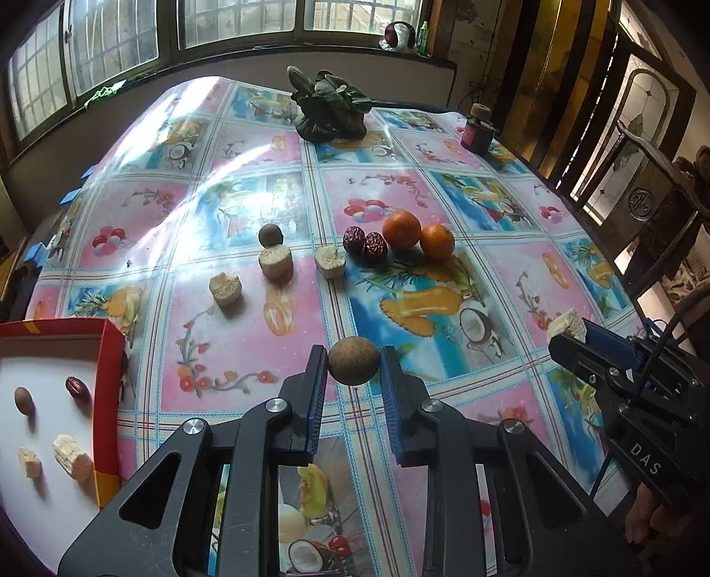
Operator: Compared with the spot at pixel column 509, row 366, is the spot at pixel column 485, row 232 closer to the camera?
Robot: Nope
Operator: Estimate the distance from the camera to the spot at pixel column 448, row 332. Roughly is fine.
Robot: Approximately 20 centimetres
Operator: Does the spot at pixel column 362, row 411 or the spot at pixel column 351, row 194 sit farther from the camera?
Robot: The spot at pixel column 351, row 194
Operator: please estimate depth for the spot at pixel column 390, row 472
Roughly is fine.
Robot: Approximately 14 centimetres
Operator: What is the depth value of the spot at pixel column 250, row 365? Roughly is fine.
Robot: Approximately 17 centimetres
